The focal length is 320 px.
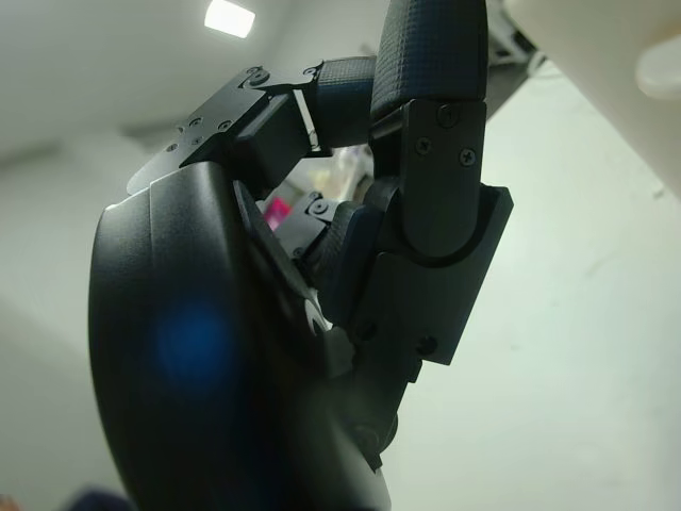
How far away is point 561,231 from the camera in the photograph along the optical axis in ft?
0.797

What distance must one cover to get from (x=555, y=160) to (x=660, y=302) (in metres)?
0.191

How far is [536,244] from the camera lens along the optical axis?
0.258 metres

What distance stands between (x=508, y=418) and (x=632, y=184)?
0.176 m

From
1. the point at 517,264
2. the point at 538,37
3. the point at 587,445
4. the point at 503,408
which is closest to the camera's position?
the point at 538,37

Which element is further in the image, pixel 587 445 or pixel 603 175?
pixel 603 175

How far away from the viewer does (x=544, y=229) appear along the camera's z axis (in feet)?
0.853

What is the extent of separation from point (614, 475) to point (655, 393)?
0.040m

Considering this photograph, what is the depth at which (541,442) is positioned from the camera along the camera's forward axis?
0.547 ft

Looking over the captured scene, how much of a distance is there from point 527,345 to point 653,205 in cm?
11.4

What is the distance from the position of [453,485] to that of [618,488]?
0.096 meters

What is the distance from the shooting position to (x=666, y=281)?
6.18 inches

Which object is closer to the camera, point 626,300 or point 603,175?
point 626,300

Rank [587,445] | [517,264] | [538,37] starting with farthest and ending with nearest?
[517,264] → [587,445] → [538,37]

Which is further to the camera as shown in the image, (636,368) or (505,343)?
(505,343)

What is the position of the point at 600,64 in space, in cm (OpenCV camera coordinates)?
(8.3, -5.7, 9.6)

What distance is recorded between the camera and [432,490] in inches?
8.18

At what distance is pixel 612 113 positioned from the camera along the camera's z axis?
110 mm

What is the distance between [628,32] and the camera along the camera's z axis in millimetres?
82

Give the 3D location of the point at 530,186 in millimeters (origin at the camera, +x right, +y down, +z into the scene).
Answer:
(197, -60, 314)

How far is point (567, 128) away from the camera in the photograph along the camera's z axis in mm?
315

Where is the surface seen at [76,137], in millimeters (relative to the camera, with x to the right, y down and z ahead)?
(-1765, -753, 2154)

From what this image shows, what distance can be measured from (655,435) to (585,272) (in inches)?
4.10
